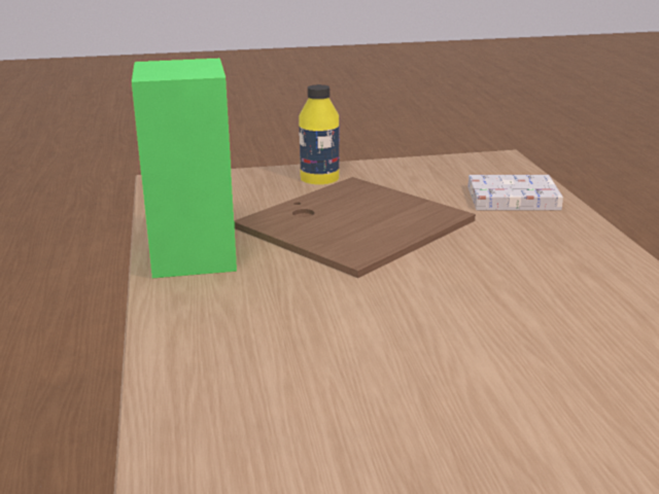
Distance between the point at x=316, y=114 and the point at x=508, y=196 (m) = 0.274
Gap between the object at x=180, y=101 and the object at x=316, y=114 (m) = 0.208
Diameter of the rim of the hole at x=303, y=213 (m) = 0.028
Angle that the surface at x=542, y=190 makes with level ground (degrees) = 0
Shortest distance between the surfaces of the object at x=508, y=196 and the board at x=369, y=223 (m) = 0.030
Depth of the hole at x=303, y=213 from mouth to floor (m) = 0.006
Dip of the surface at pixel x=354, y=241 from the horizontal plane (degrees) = 0
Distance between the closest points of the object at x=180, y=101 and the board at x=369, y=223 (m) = 0.023
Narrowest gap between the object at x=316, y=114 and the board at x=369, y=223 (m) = 0.021
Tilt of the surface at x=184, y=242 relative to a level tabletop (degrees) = 90
